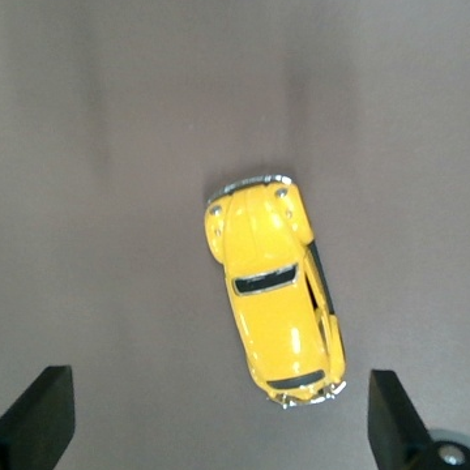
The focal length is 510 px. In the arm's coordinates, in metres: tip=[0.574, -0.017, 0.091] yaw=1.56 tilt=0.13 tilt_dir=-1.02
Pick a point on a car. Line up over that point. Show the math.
Car: pixel (273, 289)
Where the gripper would land: (245, 313)
Error right in the image ≈ 0.012 m
Error up in the image ≈ 0.011 m
Image right, in the arm's axes = (cos(yaw), sin(yaw)) = (cos(1.56), sin(1.56)) = (0.011, 1.000)
Image up, in the arm's axes = (-sin(yaw), cos(yaw)) = (-1.000, 0.011)
Move = error right * image right + error up * image up = 0.012 * (0.011, 1.000) + 0.011 * (-1.000, 0.011) = (-0.011, 0.012) m
New position = tip + move = (0.574, -0.017) + (-0.011, 0.012) = (0.563, -0.005) m
Length of the move = sqrt((-0.011)^2 + 0.012^2) = 0.016 m
Lined up already (within 0.02 m)? 0.016 < 0.02, so yes
